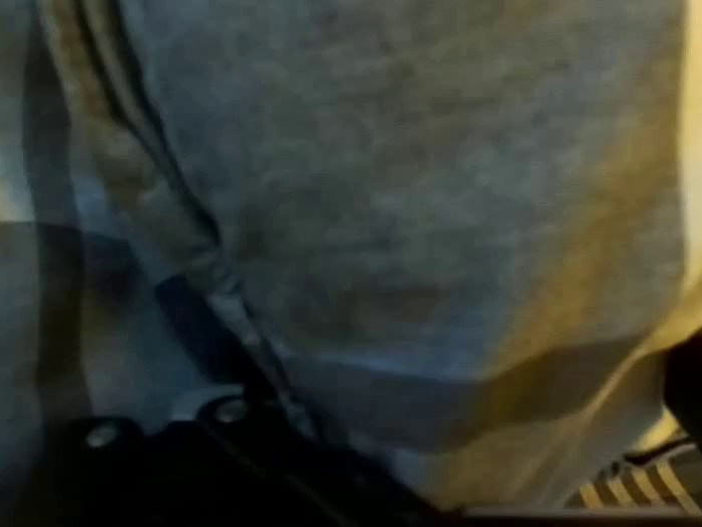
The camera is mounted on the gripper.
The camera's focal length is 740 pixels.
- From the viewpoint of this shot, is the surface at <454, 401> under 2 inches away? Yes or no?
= no
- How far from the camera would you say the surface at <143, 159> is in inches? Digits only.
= 4.7
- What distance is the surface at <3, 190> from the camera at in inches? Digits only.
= 5.4
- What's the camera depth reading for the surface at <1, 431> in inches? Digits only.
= 5.1
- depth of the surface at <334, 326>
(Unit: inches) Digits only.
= 4.3
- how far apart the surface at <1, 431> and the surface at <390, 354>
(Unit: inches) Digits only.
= 2.9
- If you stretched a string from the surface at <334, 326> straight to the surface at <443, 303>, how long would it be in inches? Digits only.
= 0.7
